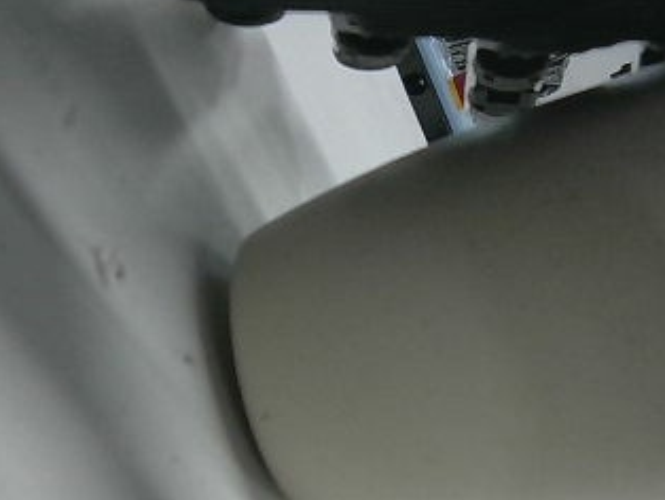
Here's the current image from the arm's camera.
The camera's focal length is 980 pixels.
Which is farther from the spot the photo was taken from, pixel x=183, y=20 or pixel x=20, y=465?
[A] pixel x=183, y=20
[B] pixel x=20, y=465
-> [A]
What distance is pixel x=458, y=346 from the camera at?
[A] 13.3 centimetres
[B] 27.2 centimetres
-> [A]
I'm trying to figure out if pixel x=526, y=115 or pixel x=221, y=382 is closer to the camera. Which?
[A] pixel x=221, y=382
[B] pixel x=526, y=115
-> [B]
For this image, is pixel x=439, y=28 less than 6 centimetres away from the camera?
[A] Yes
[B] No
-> [B]
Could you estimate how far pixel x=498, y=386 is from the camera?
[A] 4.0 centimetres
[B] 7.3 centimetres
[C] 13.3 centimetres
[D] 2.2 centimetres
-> [C]
